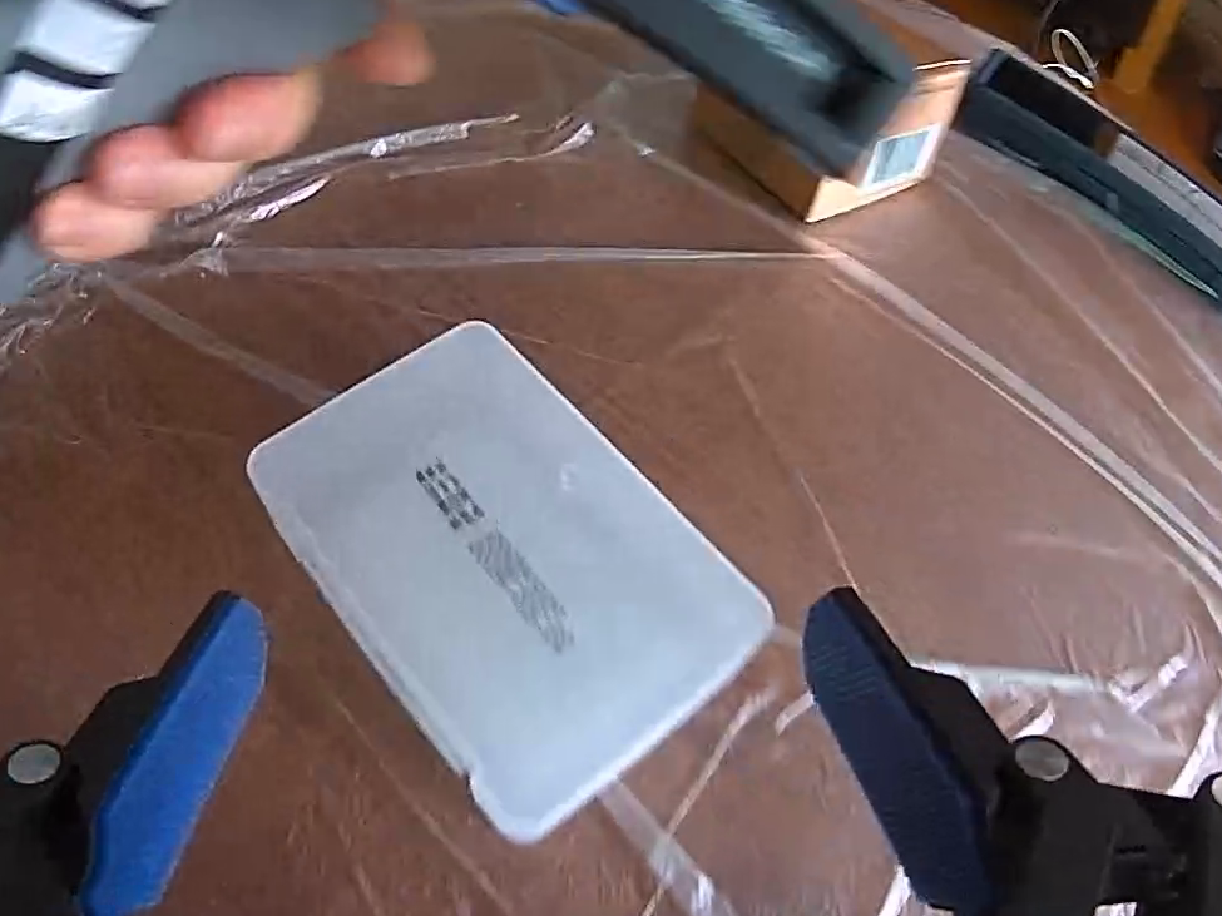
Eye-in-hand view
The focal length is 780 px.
- the translucent plastic lid width: 53 mm
- the box at (914, 135) vs the translucent plastic lid nearer: The translucent plastic lid
- direct distance the translucent plastic lid at (517, 582)–the box at (914, 135): 176 mm
